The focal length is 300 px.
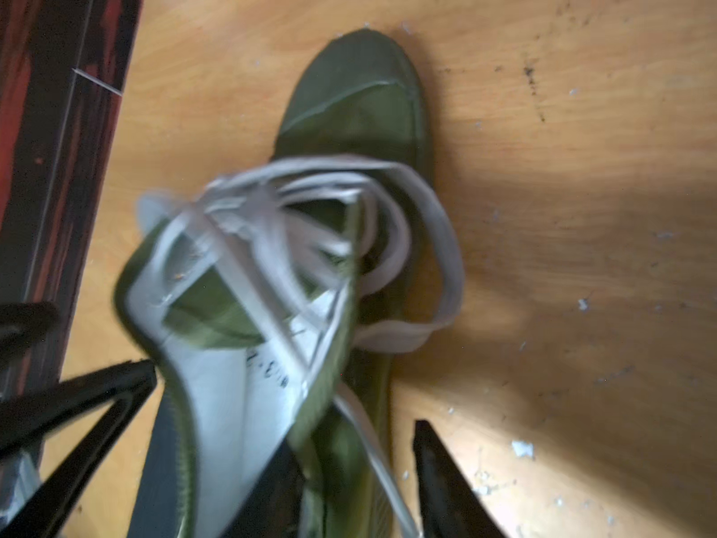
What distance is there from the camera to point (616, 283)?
109 millimetres

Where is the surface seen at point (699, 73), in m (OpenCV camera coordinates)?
(0.115, -0.062, 0.105)

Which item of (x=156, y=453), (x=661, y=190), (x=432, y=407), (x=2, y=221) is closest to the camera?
(x=661, y=190)

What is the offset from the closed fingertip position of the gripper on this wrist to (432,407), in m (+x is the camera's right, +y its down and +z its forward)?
(0.035, 0.008, 0.042)

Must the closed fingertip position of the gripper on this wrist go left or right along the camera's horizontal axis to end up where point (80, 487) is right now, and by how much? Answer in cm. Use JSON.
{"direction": "left", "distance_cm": 8.5}

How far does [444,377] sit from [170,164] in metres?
0.32

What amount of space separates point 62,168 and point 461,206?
57.7 cm

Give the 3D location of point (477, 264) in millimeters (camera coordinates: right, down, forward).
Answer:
(52, -2, 135)

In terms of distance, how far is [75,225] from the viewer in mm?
454

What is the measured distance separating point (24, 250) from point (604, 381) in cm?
65.6

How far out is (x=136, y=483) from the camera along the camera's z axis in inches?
10.57

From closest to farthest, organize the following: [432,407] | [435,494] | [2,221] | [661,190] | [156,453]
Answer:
[435,494] < [661,190] < [432,407] < [156,453] < [2,221]

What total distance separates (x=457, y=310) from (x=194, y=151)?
10.90 inches

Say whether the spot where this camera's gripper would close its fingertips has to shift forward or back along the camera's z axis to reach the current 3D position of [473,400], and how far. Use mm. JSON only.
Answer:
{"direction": "forward", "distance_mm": 34}

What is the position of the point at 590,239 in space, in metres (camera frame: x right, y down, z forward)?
(0.087, -0.010, 0.115)

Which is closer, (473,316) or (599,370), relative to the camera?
(599,370)

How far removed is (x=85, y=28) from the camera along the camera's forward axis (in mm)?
424

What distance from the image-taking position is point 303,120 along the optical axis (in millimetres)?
190

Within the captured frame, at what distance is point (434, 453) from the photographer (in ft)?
0.26

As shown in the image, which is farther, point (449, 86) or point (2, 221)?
point (2, 221)

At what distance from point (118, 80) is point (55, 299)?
337 mm

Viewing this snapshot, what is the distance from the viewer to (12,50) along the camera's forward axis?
1.231 ft

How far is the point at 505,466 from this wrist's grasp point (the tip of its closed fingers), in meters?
0.07

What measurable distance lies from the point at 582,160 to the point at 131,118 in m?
0.48

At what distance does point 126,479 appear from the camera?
0.915ft

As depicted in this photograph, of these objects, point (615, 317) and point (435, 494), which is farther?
point (615, 317)

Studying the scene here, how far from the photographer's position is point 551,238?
4.77 inches
